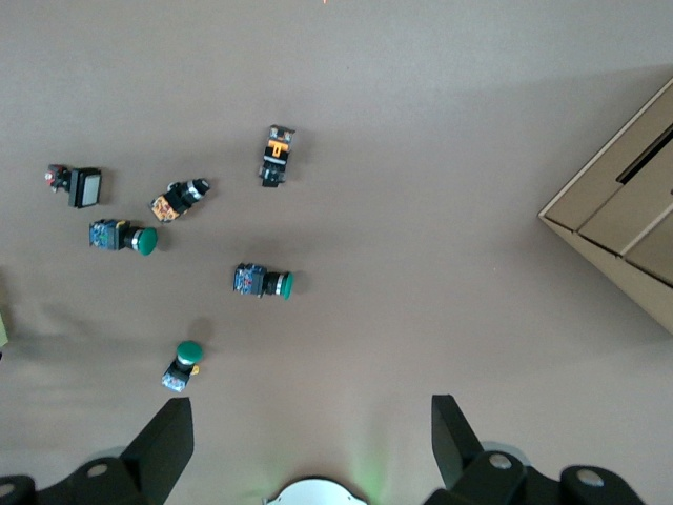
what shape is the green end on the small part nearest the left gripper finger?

it's round, like a little disc.

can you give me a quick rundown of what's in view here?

a handful of small dark parts, some with green or blue bits, are scattered over a plain grey surface. there's a beige boxy object with panels on the right side. black gripper fingers poke in from the bottom, with a white rounded thing between them.

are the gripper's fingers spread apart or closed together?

they're spread wide apart.

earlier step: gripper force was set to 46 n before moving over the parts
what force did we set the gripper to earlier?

it was set to 46 n.

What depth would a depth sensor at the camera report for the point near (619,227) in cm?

41.2

